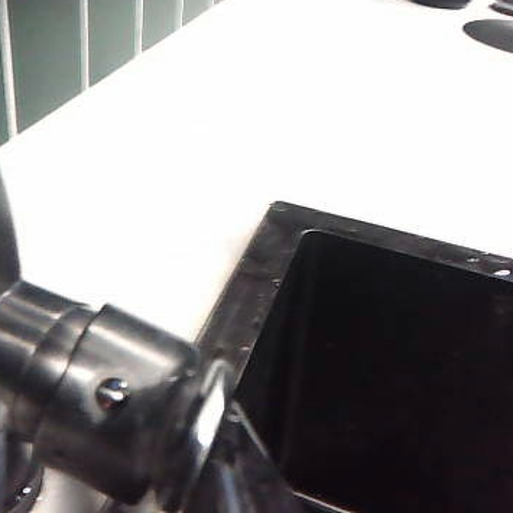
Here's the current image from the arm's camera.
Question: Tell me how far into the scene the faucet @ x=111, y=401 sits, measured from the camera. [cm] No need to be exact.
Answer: Around 16 centimetres.

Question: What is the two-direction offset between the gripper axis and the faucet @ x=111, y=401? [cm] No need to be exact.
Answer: Left 1 centimetre, down 4 centimetres.

